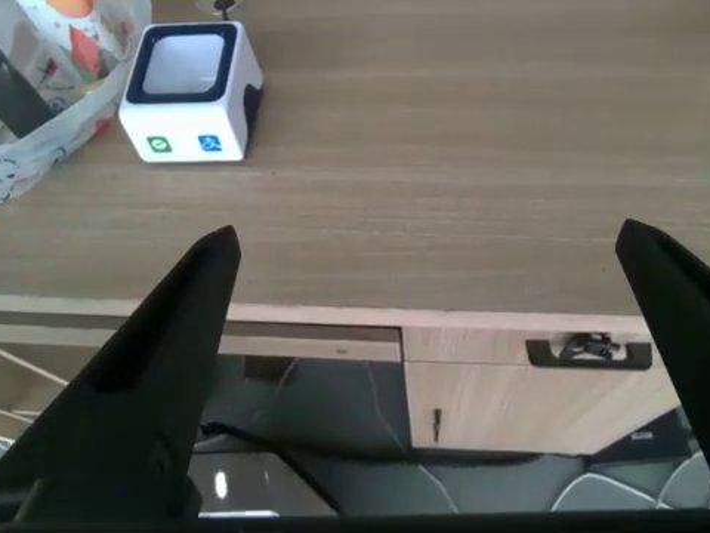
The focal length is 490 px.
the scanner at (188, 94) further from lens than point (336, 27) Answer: No.
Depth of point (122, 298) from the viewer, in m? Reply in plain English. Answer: The z-distance from the camera to point (122, 298) is 0.382 m.
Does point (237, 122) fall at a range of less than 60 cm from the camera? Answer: Yes.
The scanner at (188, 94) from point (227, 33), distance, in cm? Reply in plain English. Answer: The direct distance between the scanner at (188, 94) and point (227, 33) works out to 7.4 cm.
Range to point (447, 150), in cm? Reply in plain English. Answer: Point (447, 150) lies at roughly 43.0 cm from the camera.
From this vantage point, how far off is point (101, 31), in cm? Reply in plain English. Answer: Along the camera's viewing axis, point (101, 31) is 47.4 cm out.
